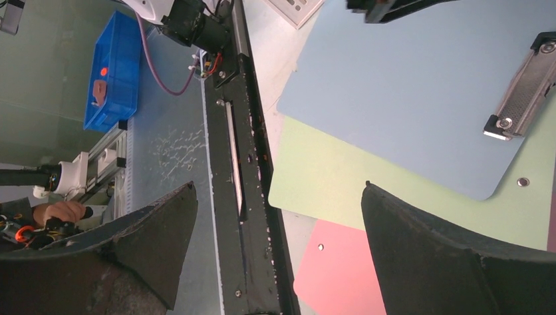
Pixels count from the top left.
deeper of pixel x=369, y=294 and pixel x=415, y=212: pixel x=369, y=294
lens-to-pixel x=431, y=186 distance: 28.3 cm
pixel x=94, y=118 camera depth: 82.6 cm
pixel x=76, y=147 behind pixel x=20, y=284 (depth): 172.3 cm
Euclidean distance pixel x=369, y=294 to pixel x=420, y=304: 25.1 cm
